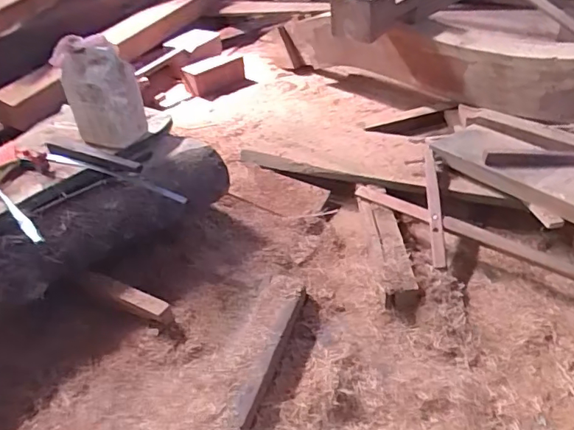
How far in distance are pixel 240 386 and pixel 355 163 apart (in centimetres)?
114.1

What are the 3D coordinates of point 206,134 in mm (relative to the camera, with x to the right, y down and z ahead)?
(-446, -451, 2868)

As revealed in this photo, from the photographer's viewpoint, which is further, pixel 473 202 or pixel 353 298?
pixel 473 202

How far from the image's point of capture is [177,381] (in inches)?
62.18

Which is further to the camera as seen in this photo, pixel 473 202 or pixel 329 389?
pixel 473 202

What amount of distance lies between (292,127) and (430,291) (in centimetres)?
121.7

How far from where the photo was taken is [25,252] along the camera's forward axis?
1685mm

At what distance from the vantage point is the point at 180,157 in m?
1.949

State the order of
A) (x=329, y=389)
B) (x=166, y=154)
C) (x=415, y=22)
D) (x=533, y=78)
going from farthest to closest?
1. (x=415, y=22)
2. (x=533, y=78)
3. (x=166, y=154)
4. (x=329, y=389)

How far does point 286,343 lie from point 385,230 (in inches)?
24.51

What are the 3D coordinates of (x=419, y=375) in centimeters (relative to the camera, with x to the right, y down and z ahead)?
(39.9, 48.1, 151.4)

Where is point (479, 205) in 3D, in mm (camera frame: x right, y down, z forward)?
(776, -40, 2019)

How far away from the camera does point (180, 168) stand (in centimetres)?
199.0

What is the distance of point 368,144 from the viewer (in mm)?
2291

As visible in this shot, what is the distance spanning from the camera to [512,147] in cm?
194.9

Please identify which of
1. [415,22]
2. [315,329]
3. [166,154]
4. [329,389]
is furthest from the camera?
[415,22]

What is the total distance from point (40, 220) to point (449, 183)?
1541 mm

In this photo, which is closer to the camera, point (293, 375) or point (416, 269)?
point (293, 375)

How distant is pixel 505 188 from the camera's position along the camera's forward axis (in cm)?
191.2

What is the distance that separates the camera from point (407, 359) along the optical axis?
1567 mm

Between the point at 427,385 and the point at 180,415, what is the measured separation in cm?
71.5

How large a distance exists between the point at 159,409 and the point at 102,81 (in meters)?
1.128

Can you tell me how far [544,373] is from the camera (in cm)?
147.5
